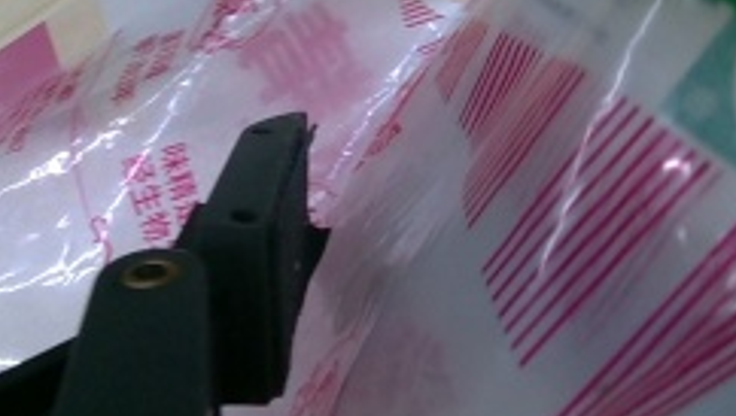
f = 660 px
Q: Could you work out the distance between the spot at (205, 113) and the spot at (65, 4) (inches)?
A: approx. 3.2 in
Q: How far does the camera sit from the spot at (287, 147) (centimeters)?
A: approx. 9.4 cm
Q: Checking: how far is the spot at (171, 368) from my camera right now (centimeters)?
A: approx. 5.9 cm
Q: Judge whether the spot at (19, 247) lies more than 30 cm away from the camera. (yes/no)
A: no
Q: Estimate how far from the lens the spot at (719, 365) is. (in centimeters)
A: approx. 5.0 cm
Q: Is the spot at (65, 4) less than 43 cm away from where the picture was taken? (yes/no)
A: yes
